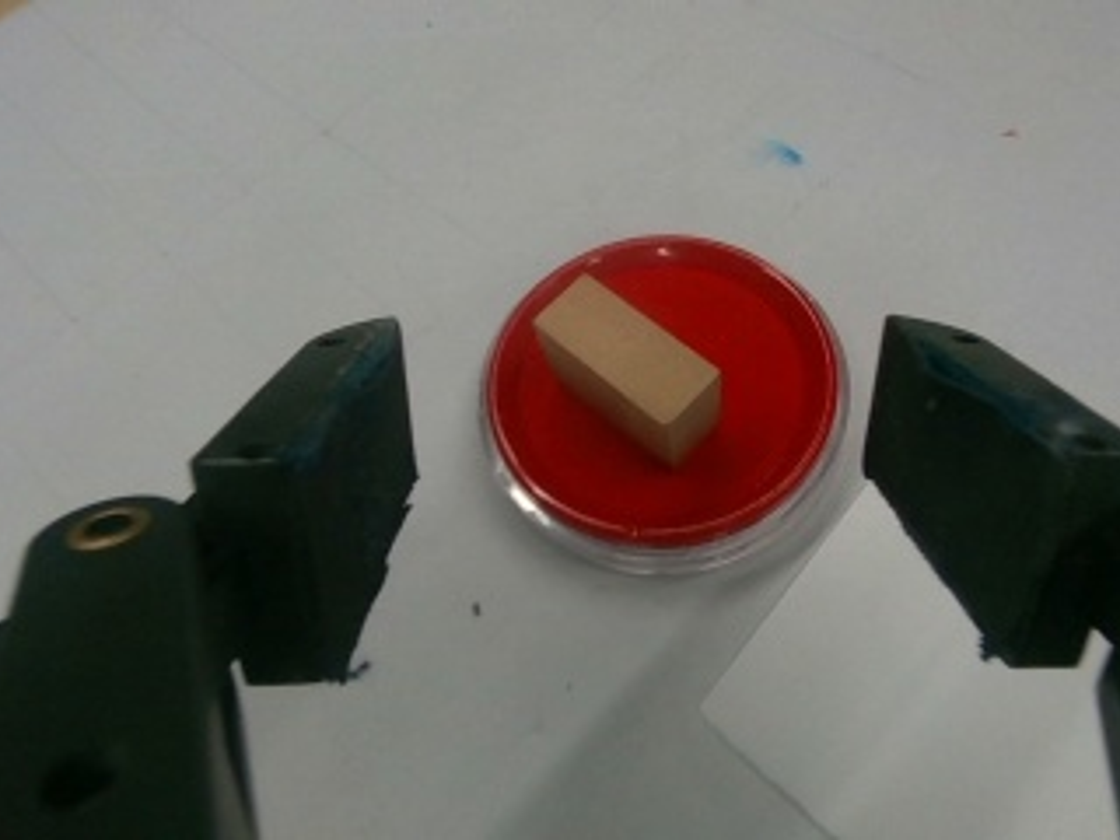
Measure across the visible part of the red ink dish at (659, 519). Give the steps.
Real span ≈ 7.7 cm
Edge pixels: (484, 410), (844, 398)
Apparent span = √((844 − 484)² + (410 − 398)²) = 360 px
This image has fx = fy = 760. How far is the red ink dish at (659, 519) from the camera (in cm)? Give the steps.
Distance = focal length × real span ÷ apparent span = 760 × 7.7 ÷ 360 = 16.3 cm
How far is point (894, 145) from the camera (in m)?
0.205
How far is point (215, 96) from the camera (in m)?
0.247
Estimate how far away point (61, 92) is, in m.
0.258
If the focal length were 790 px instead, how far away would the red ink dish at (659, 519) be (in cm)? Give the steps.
Distance = focal length × real span ÷ apparent span = 790 × 7.7 ÷ 360 = 16.9 cm
